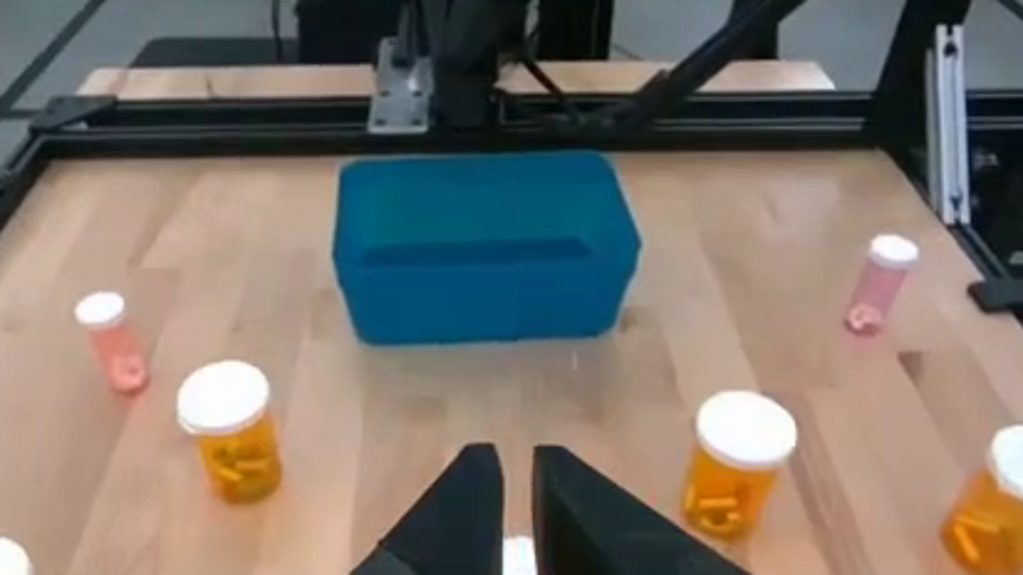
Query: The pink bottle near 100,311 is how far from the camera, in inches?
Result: ~17.7 inches
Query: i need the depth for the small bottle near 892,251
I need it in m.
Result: ~0.476 meters
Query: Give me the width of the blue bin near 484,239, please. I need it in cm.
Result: ~17.9 centimeters
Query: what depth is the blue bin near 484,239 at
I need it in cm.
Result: ~51.6 centimeters
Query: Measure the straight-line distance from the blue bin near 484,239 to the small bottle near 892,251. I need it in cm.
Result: ~24.6 centimeters
